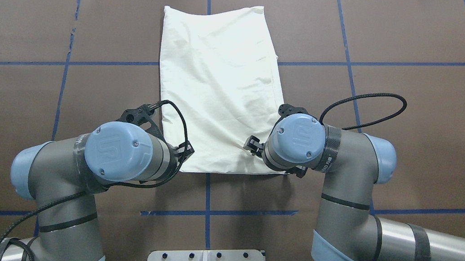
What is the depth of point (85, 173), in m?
0.418
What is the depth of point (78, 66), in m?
0.893
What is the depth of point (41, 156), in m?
0.428
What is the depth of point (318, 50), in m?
0.923
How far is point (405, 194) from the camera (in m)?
0.779
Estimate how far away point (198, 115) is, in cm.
82.1
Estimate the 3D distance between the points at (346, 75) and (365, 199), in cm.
48.0
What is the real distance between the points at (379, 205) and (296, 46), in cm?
47.2
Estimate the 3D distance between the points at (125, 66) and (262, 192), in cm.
50.6
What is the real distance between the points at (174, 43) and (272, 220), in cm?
53.2
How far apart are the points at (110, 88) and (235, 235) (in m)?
0.503
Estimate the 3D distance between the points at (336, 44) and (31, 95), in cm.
87.3
